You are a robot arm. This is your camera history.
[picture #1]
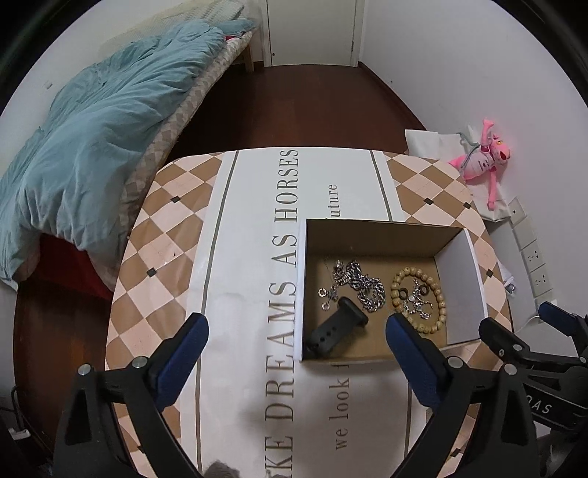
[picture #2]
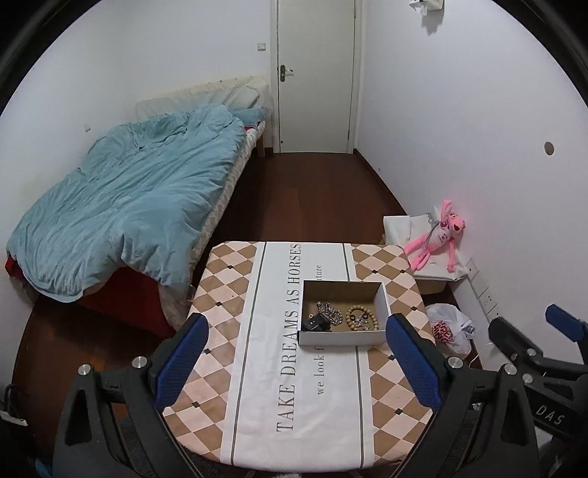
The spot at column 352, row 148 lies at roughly 243.5 centimetres from the camera.
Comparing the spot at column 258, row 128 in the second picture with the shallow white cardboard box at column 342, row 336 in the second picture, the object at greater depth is the spot at column 258, row 128 in the second picture.
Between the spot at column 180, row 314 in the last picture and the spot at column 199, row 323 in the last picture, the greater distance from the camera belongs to the spot at column 180, row 314 in the last picture.
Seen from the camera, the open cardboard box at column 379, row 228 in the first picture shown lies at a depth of 20.6 centimetres.
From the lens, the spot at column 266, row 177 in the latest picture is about 200.1 centimetres away.
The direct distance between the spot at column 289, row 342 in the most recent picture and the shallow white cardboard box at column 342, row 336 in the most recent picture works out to 11.2 centimetres.
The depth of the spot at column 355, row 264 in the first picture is 25.0 centimetres.
